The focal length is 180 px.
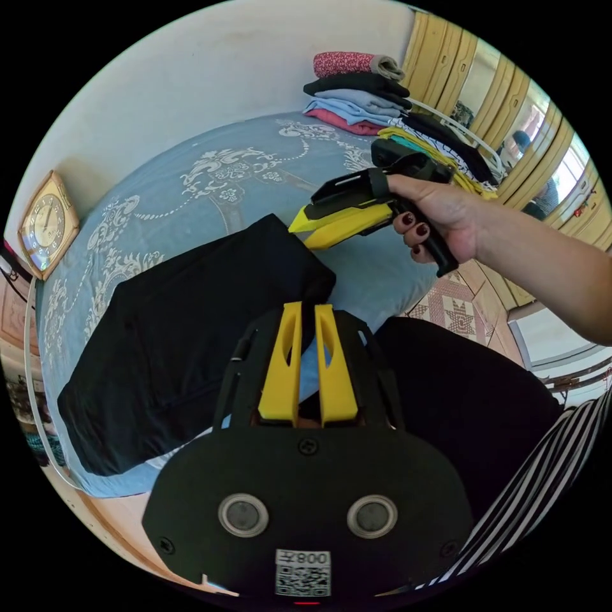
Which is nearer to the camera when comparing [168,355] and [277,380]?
[277,380]

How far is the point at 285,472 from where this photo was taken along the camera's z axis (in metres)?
0.04

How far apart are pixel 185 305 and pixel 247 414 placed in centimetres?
24.6

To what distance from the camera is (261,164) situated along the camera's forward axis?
385 mm

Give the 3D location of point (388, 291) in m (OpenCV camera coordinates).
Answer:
(0.135, -0.034, 0.285)

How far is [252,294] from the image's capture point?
248mm

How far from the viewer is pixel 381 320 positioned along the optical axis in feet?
0.88

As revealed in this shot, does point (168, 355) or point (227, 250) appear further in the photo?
point (227, 250)

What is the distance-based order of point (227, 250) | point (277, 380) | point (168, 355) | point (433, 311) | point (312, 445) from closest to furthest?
1. point (312, 445)
2. point (277, 380)
3. point (168, 355)
4. point (227, 250)
5. point (433, 311)

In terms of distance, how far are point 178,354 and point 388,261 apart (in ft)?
1.24

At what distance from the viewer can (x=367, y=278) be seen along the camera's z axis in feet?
0.94

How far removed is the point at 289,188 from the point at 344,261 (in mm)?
230

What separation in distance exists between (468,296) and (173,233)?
63.38 inches

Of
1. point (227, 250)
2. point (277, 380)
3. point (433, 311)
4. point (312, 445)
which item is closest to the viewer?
point (312, 445)

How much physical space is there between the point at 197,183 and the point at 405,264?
0.54 m

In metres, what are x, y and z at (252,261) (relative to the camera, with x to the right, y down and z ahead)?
(-0.089, -0.079, 0.267)

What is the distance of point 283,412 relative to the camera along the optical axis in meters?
0.06

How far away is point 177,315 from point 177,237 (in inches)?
7.34

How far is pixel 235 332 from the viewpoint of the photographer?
23.0cm

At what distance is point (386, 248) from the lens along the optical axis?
312 mm

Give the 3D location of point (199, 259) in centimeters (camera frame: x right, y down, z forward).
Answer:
(-18.6, -9.0, 26.5)

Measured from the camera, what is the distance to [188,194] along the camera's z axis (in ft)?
1.10

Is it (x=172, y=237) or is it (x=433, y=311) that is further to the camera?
(x=433, y=311)
